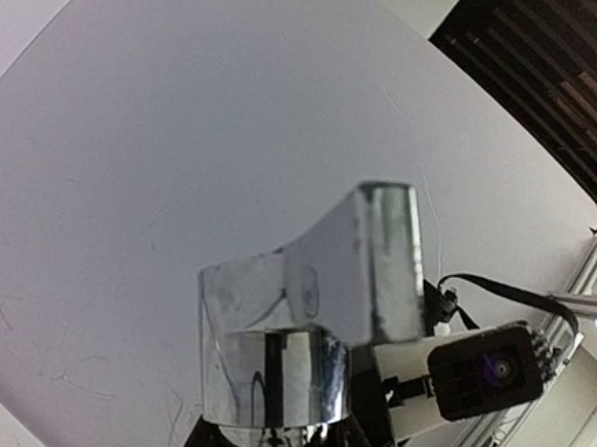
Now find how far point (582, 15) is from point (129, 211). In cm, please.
185.2 cm

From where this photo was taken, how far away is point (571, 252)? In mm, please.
782 mm

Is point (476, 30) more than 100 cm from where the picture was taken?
yes

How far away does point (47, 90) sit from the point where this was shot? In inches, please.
28.1 in

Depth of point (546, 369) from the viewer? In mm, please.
173 mm

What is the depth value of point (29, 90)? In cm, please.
71.1 cm

